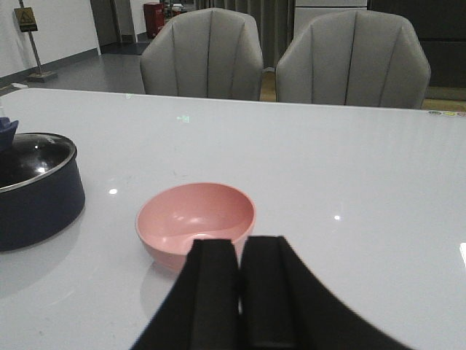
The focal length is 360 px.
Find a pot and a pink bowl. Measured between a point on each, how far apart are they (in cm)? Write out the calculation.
Pot: pixel (41, 186), depth ~ 43.1 cm
Pink bowl: pixel (202, 211), depth ~ 46.0 cm
Difference across the image ~ 19.3 cm
Depth difference = 46.0 - 43.1 = 2.9 cm
Straight-line distance = sqrt(difference across the image**2 + depth difference**2) = sqrt(19.3**2 + 2.9**2) = 19.5 cm
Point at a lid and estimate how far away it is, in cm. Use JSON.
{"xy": [34, 156], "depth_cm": 48.8}
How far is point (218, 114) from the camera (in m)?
0.855
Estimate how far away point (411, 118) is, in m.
0.797
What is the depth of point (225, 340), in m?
0.069
